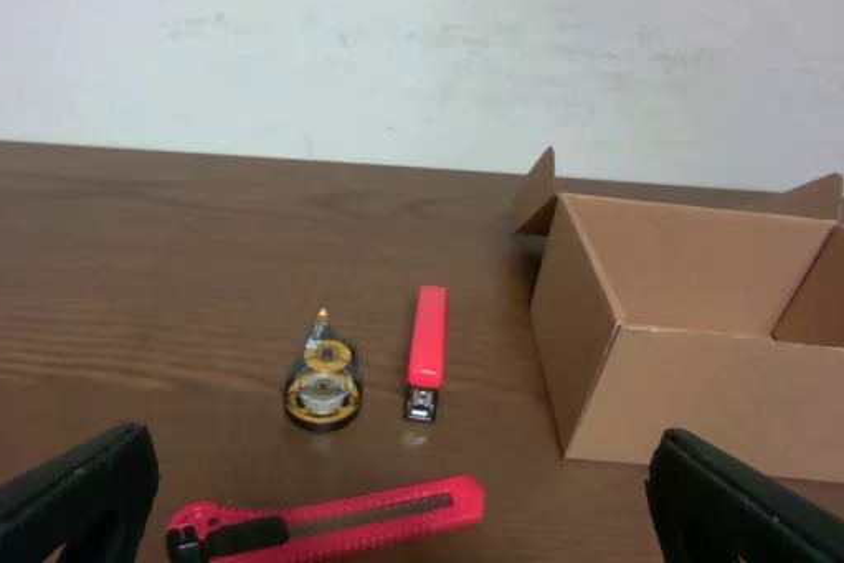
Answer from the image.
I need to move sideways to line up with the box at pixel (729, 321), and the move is twenty-five centimetres to the right.
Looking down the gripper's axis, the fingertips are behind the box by twenty-seven centimetres.
